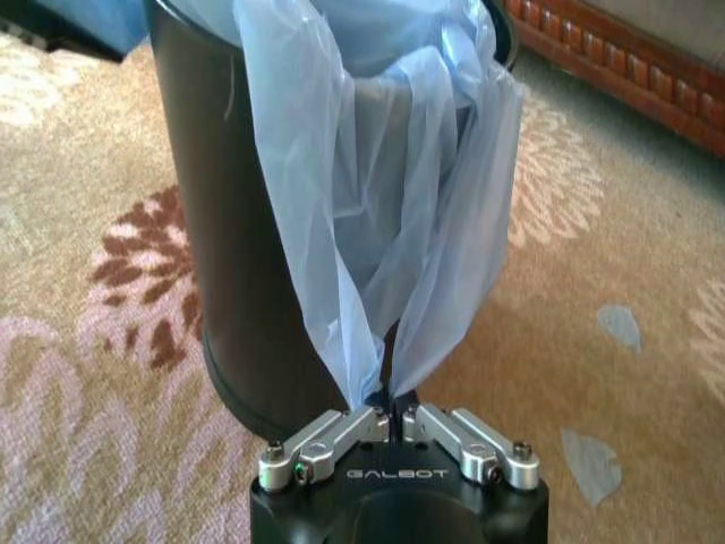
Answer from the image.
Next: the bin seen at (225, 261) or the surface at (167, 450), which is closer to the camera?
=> It's the bin seen at (225, 261).
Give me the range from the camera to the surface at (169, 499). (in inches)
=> 11.6 in or so.
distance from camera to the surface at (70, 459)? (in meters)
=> Depth: 0.294 m.
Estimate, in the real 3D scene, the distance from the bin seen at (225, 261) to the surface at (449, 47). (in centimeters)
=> 15.4 cm
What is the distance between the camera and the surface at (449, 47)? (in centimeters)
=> That's 17.2 cm.
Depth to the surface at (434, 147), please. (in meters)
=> Around 0.165 m.
